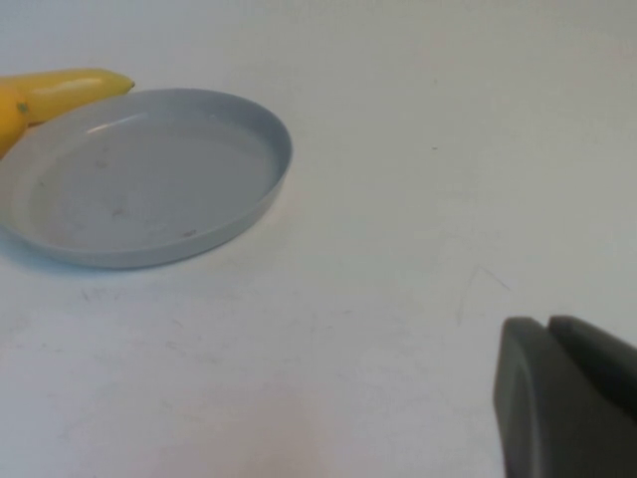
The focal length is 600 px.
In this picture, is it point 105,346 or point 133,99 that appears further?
point 133,99

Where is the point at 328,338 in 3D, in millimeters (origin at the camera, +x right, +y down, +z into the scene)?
(6, 41, 290)

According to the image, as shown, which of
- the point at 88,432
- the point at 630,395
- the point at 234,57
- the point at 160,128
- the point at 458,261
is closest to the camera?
the point at 630,395

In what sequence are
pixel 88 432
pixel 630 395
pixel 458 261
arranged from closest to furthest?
pixel 630 395
pixel 88 432
pixel 458 261

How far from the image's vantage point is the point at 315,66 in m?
0.51

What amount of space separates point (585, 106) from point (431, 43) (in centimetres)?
15.5

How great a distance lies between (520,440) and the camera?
10.5 cm

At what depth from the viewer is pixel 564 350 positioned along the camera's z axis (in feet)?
0.33

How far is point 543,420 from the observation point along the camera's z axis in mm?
80

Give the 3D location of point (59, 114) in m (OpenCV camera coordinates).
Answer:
(-0.184, -0.099, 0.436)

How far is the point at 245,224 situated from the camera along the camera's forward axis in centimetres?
34.2

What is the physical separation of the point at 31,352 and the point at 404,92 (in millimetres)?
327

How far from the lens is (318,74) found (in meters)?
0.50

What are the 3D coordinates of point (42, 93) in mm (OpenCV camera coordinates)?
(-194, -112, 430)

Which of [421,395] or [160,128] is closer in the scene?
[421,395]

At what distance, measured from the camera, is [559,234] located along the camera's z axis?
0.34m

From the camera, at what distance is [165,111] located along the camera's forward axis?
0.44 metres

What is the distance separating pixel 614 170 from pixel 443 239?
136 millimetres

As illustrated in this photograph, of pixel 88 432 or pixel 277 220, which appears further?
pixel 277 220

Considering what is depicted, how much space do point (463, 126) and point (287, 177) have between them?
138mm

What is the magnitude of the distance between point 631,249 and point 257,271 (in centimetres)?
20.5

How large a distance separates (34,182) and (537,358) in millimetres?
356

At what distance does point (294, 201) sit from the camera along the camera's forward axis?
1.219ft
